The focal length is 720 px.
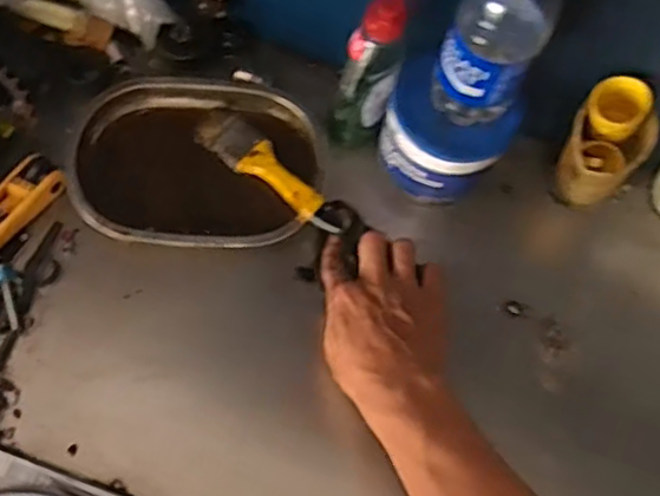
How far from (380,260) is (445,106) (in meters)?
0.13

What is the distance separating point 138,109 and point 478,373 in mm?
379

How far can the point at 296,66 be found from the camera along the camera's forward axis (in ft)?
2.29

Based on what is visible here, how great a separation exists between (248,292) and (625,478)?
370 millimetres

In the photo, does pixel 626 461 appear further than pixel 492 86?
Yes

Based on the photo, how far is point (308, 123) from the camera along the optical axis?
0.65m

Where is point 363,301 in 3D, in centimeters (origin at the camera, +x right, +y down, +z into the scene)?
(2.4, 3.9, 53.1)

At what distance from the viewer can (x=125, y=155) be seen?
650 millimetres

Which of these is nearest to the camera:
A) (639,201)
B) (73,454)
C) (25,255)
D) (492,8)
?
(492,8)

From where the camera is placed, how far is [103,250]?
0.61 metres

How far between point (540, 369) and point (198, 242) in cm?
30.4

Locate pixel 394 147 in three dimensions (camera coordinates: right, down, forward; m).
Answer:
(0.053, -0.084, 0.613)

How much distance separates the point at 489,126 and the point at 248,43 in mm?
248

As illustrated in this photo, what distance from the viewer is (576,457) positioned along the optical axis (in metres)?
0.66

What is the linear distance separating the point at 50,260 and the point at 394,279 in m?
0.29

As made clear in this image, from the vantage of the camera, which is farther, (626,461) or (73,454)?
(626,461)

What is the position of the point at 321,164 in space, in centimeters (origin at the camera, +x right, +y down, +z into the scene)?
(-0.8, -7.4, 64.4)

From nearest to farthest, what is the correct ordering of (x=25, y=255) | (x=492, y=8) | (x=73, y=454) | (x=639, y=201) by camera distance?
(x=492, y=8) < (x=73, y=454) < (x=25, y=255) < (x=639, y=201)

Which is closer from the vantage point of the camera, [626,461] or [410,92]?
[410,92]

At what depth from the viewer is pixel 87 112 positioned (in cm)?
62.7

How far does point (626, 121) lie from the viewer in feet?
1.91

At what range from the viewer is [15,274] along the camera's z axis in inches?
22.83

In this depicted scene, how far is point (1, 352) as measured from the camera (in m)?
0.56
